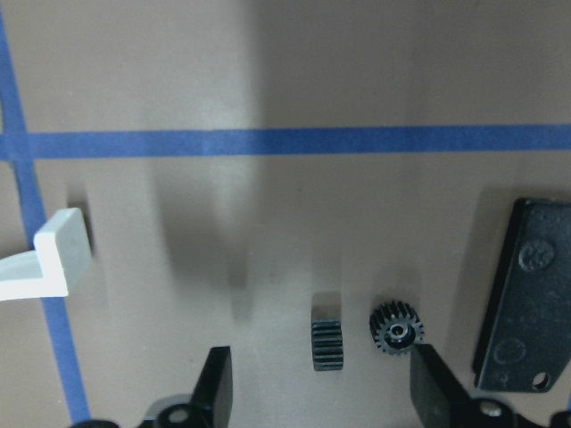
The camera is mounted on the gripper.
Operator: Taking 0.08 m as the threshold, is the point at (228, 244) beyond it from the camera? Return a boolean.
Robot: True
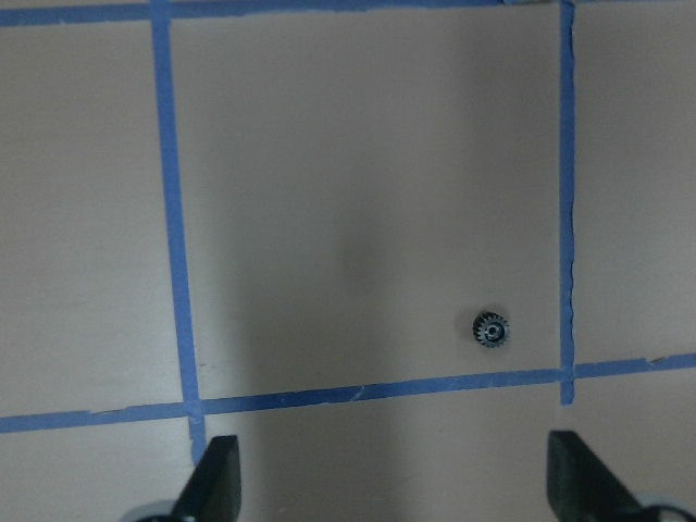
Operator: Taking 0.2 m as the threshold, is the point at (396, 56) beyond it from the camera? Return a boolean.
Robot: True
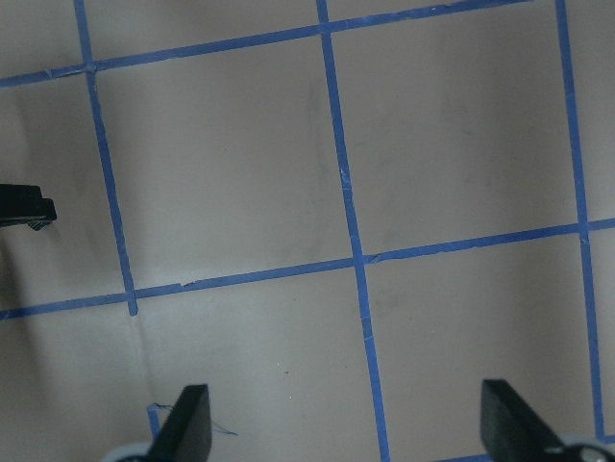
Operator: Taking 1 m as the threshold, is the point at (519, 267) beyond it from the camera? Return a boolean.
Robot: False
